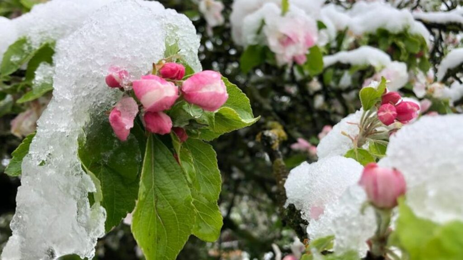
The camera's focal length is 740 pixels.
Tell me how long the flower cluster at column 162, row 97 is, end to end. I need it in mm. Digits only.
48

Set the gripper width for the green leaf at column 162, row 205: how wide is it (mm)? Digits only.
24

